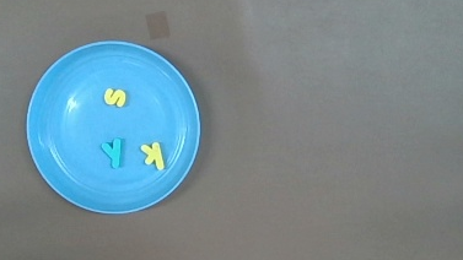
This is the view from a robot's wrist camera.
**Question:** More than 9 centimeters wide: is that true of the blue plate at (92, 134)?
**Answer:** yep

